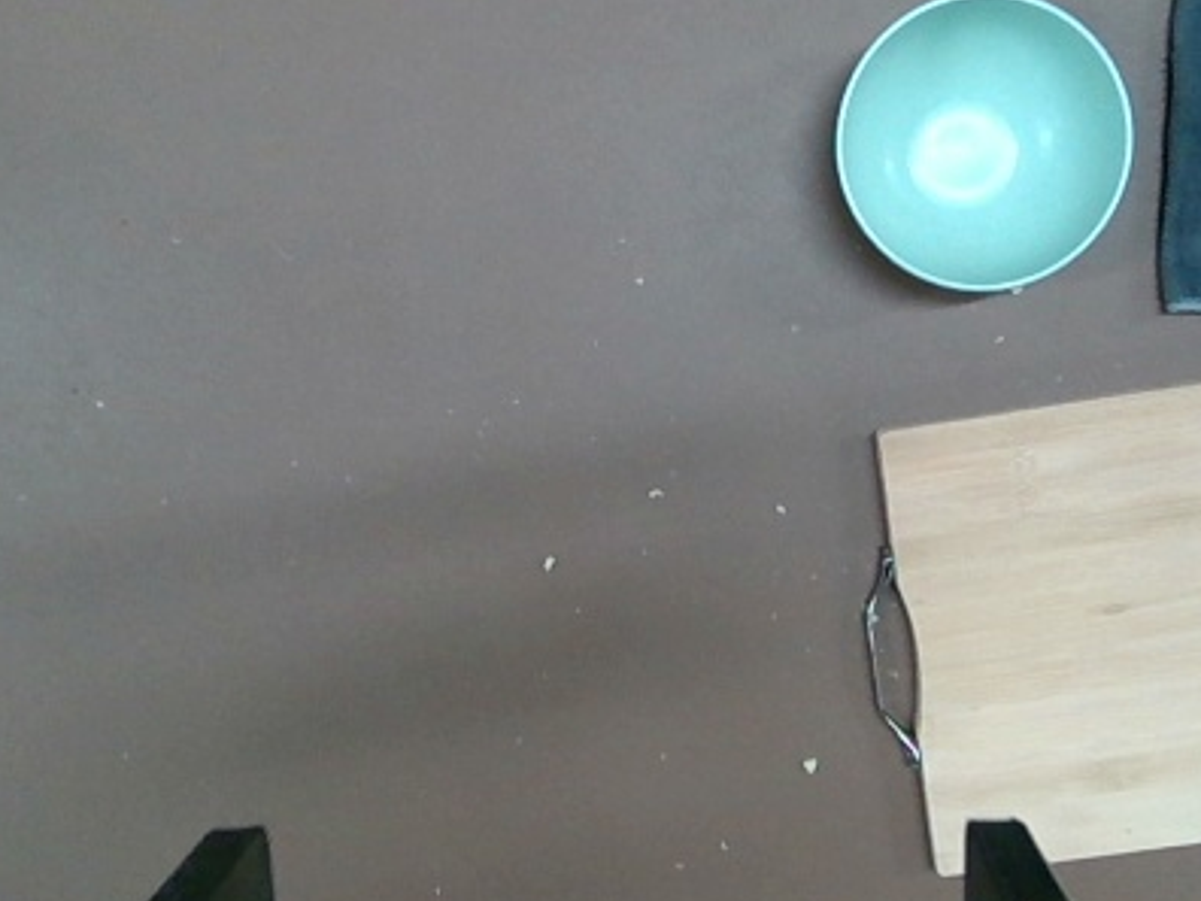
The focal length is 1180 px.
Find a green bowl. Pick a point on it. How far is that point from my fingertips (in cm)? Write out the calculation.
Where the fingertips would meet: pixel (624, 841), depth ≈ 16.4 cm
Green bowl: pixel (987, 113), depth ≈ 56.4 cm
Ahead = object depth - fingertip depth = 56.4 - 16.4 = 40.0 cm
Right of the fingertips ≈ 14.8 cm
Down from the fingertips ≈ -20.4 cm
Straight-line distance = sqrt(ahead^2 + right^2 + down^2) = sqrt(40.0^2 + 14.8^2 + (-20.4)^2) = 47.3 cm
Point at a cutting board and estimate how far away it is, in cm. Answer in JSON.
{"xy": [1150, 620], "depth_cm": 58.9}
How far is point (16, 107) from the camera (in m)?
0.586
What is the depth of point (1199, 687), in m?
0.592
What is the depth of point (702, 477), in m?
0.597
